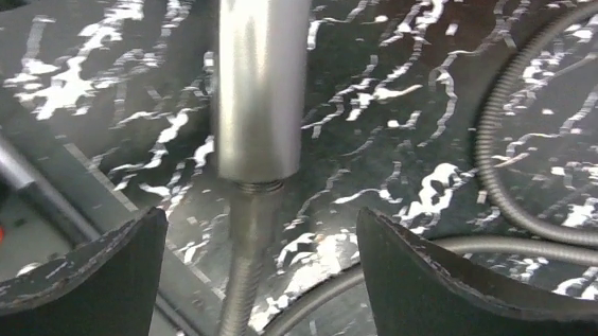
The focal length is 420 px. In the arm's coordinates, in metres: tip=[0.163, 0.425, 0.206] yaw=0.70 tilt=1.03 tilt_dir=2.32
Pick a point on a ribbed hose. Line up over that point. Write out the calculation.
Ribbed hose: pixel (514, 212)
Where the gripper would land: (259, 218)
Offset right in the picture ≈ 0.181 m
Offset up in the picture ≈ 0.008 m
Picture right, in the arm's axes = (cos(yaw), sin(yaw)) = (cos(0.70), sin(0.70)) = (0.765, 0.644)
Picture up, in the arm's axes = (-sin(yaw), cos(yaw)) = (-0.644, 0.765)
Move = offset right × picture right + offset up × picture up = 0.181 × (0.765, 0.644) + 0.008 × (-0.644, 0.765) = (0.133, 0.123) m
New position = tip + move = (0.163, 0.425) + (0.133, 0.123) = (0.296, 0.548) m
Distance to move = √(0.133² + 0.123²) = 0.181 m
Lined up before the move (within 0.02 m)? 0.181 ≥ 0.02, so no
